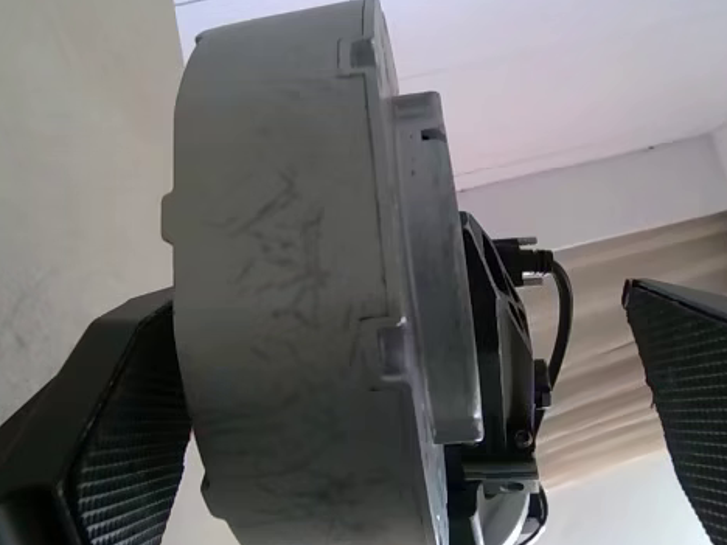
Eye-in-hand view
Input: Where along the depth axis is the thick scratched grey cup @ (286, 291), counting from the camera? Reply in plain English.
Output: 74 millimetres.
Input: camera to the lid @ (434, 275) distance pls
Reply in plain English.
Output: Close to 83 millimetres.
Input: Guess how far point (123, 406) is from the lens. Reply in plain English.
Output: About 67 millimetres.
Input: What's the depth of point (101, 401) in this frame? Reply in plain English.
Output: Depth: 64 millimetres.
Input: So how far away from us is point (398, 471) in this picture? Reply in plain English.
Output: About 78 millimetres.
